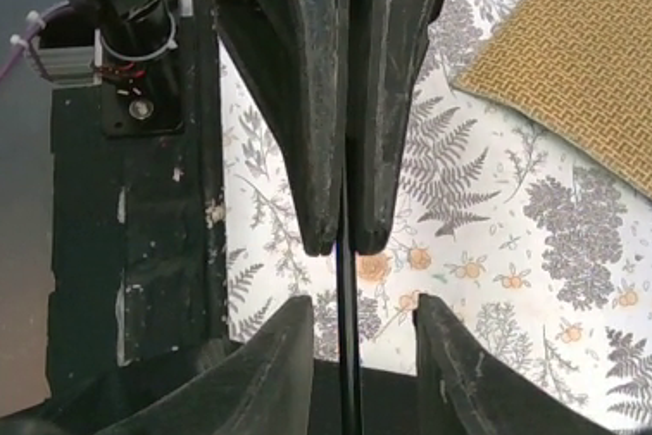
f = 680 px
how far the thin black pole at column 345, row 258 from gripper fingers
0.8in
